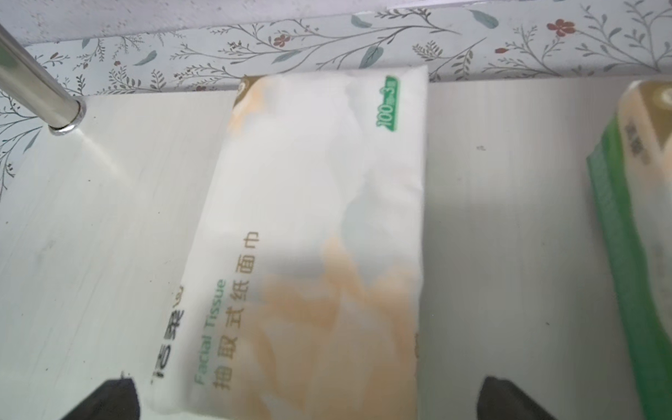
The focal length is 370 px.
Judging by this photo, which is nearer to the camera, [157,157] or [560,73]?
[157,157]

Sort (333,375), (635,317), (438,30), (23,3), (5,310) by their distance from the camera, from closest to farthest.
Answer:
(333,375) → (635,317) → (5,310) → (438,30) → (23,3)

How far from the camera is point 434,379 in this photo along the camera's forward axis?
0.16 meters

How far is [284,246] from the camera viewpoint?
0.13 meters

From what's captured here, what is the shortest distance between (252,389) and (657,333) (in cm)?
12.9

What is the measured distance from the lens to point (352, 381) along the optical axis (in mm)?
116

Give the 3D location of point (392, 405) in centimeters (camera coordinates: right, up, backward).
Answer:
(1.6, -5.3, -11.2)

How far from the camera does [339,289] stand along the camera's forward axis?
125mm

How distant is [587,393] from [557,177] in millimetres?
88

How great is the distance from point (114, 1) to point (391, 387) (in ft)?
1.61

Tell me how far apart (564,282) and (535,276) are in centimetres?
1.1

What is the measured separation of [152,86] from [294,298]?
33.2 cm

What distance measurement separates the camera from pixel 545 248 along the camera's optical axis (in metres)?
0.17

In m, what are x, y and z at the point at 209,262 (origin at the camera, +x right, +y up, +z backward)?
(-0.048, -0.018, -0.138)

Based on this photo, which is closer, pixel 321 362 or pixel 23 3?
pixel 321 362

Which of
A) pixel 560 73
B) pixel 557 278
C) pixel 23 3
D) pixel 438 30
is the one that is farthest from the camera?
pixel 23 3

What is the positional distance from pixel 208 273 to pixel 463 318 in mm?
109

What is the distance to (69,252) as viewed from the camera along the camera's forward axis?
21.4 cm

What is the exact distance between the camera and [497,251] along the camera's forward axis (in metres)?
0.18

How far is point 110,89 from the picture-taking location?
0.38 meters

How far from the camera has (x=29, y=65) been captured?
0.23 metres

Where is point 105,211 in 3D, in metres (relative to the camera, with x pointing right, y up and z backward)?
(-0.146, -0.001, -0.222)

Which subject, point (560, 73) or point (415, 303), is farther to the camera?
point (560, 73)
